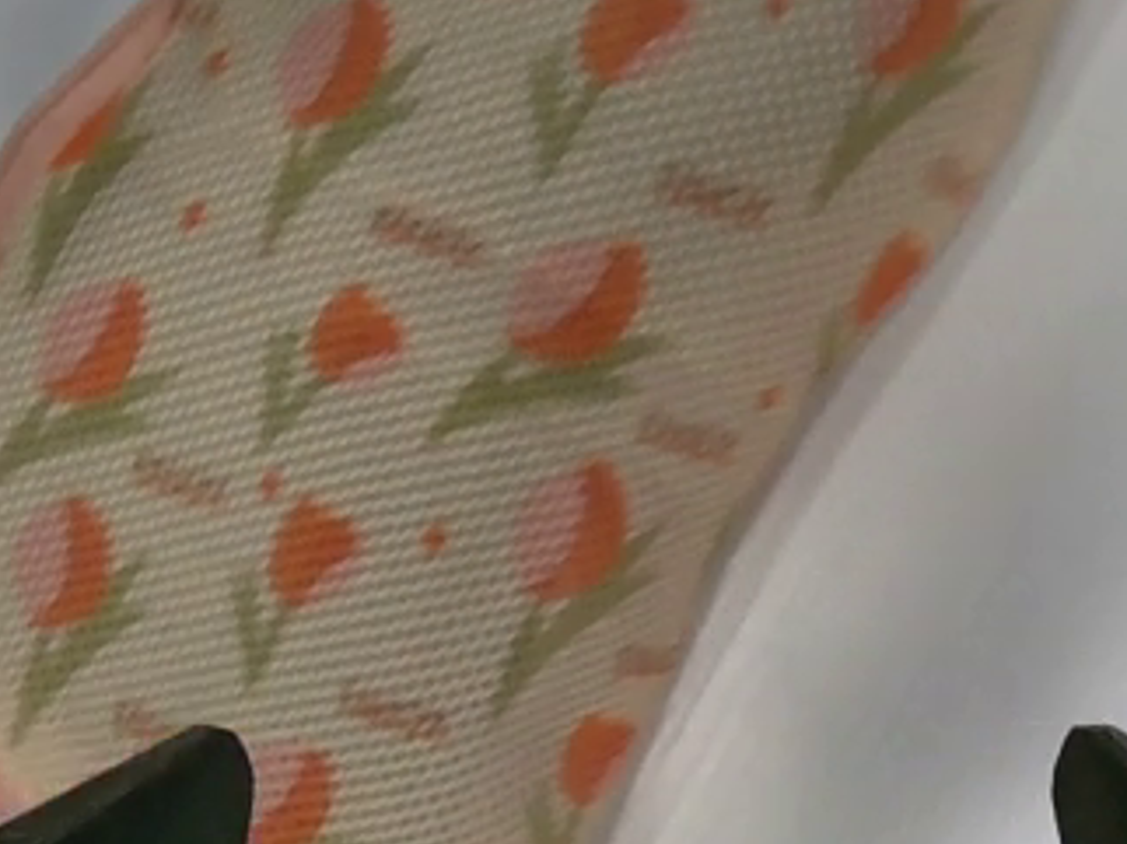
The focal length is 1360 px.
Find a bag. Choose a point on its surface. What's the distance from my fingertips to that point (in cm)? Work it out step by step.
Where the fingertips would meet: at (650, 742), depth ≈ 14.9 cm
Bag: at (509, 313), depth ≈ 25.5 cm
Ahead = object depth − fingertip depth = 25.5 − 14.9 = 10.6 cm
Right of the fingertips ≈ -2.9 cm
Down from the fingertips ≈ -6.6 cm
Straight-line distance = √(ahead² + right² + down²) = √(10.6² + (-2.9)² + (-6.6)²) = 12.8 cm
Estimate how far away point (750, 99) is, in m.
0.252
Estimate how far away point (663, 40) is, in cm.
25.0
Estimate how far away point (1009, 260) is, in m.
0.287
